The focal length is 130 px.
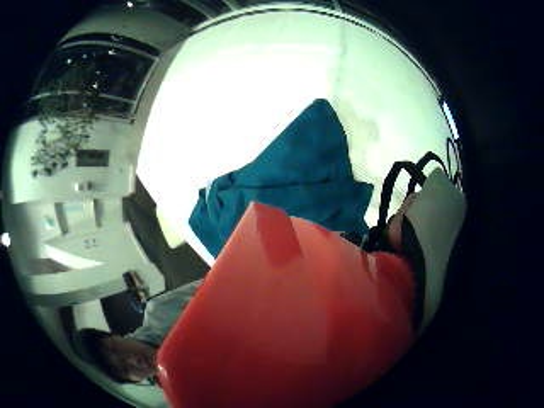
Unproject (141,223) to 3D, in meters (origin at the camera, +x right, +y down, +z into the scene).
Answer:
(-1.829, 0.526, 2.025)

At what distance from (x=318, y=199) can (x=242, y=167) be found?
15.4 centimetres

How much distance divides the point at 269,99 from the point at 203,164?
0.720 feet

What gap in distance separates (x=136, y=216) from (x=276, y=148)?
114.52 inches

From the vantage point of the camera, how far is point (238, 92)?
0.254 meters

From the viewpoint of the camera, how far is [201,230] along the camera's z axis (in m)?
0.344

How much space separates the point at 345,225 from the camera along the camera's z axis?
181 mm

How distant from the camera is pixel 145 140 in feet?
1.811

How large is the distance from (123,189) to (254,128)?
329.3 cm

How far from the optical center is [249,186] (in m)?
0.249

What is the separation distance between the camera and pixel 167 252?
5.581 ft

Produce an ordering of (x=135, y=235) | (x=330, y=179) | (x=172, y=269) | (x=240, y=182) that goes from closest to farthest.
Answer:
(x=330, y=179), (x=240, y=182), (x=172, y=269), (x=135, y=235)

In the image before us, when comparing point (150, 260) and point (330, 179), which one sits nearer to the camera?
point (330, 179)

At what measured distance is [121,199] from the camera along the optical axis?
2547 millimetres

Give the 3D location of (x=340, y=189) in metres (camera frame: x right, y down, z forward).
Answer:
(0.158, -0.009, 0.178)

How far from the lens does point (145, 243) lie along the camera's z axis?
2.145 meters

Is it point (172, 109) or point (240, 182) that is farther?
point (172, 109)

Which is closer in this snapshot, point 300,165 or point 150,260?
point 300,165

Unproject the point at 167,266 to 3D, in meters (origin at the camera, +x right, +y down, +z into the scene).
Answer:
(-1.190, 1.148, 1.777)

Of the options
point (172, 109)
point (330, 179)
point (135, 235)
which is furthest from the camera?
point (135, 235)

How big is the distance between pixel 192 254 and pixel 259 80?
159.8cm

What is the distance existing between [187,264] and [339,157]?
1794mm

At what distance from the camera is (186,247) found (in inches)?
56.38
